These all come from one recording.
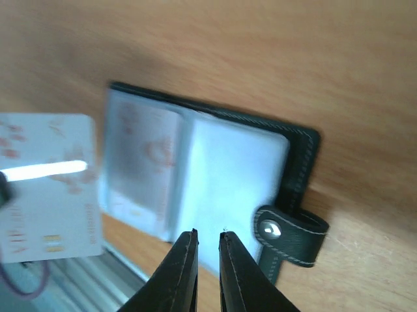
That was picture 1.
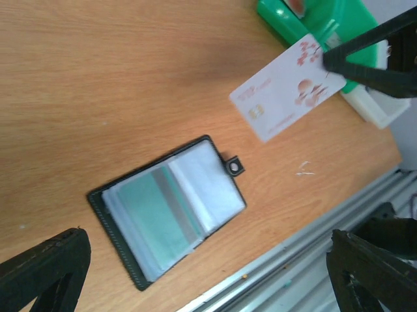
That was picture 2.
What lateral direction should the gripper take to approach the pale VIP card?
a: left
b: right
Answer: b
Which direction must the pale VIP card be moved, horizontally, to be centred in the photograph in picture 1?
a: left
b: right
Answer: b
